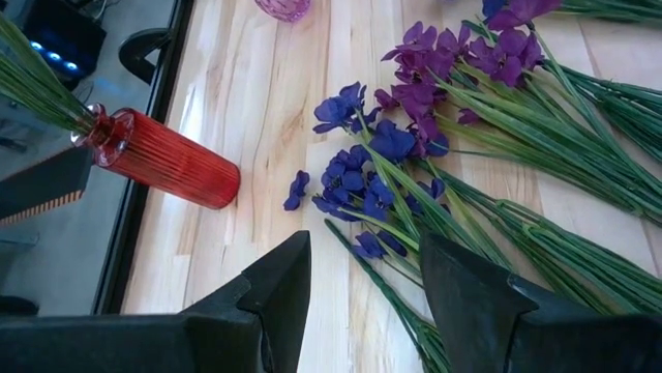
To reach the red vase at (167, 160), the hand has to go left.
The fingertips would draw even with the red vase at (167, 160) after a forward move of 16.6 cm.
